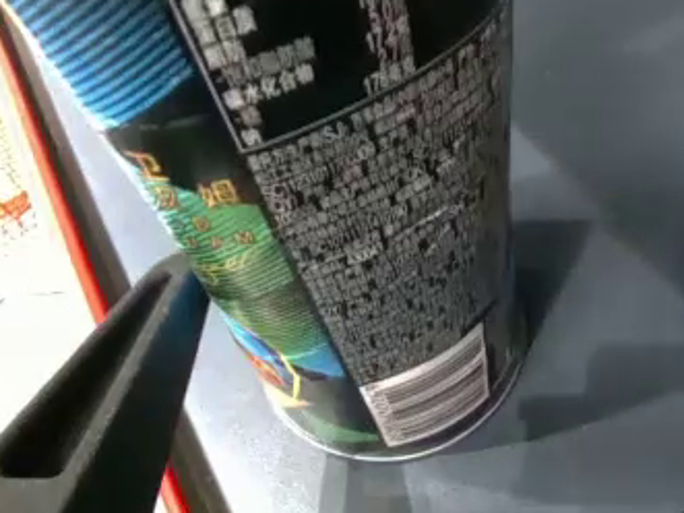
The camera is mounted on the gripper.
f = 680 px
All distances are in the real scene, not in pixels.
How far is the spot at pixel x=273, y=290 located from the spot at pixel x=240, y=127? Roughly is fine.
0.03 m
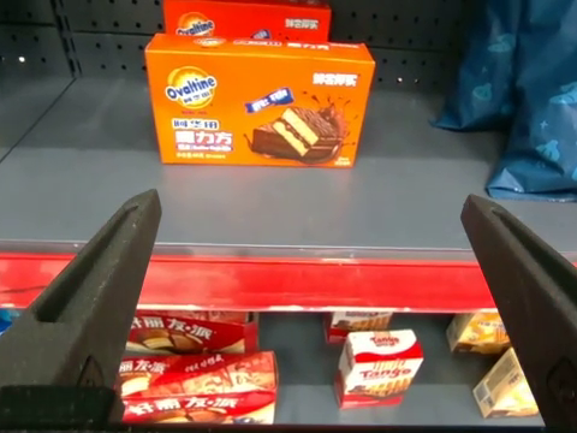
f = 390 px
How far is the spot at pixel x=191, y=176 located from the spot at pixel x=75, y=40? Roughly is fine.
0.25 m
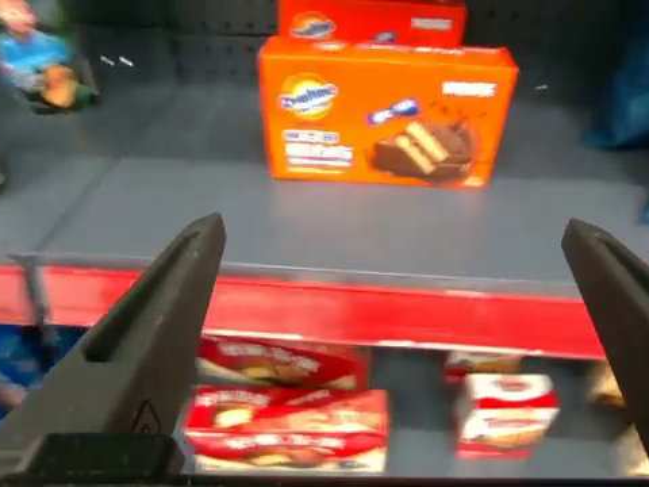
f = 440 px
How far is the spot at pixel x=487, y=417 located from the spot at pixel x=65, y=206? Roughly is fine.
0.45 m
